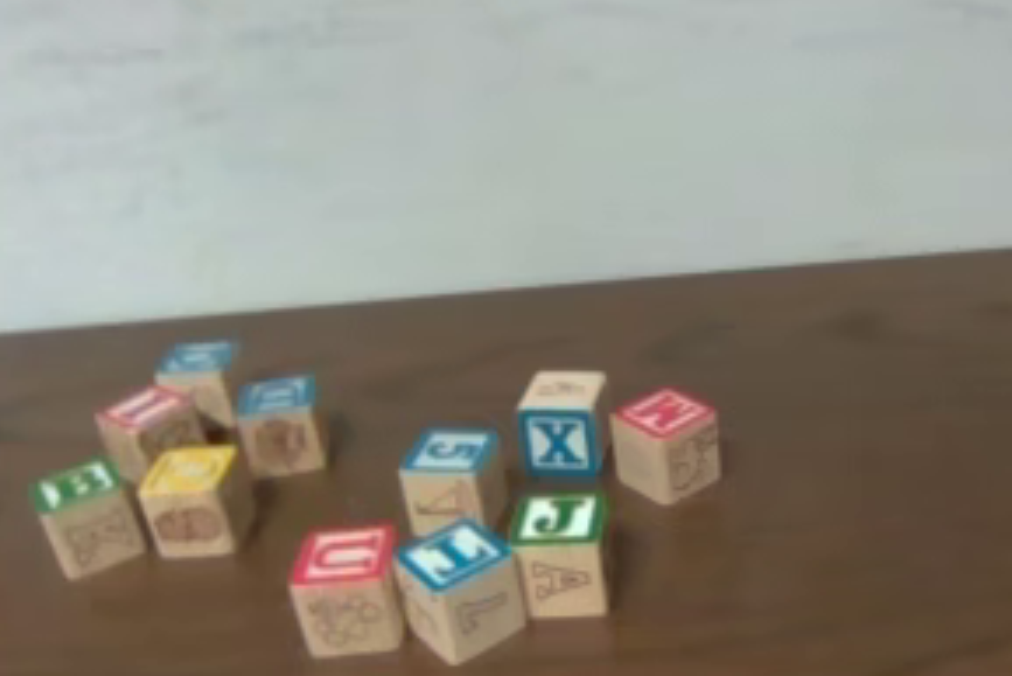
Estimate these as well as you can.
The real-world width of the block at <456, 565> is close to 1.5 inches.
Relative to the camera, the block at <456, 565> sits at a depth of 14.1 inches.
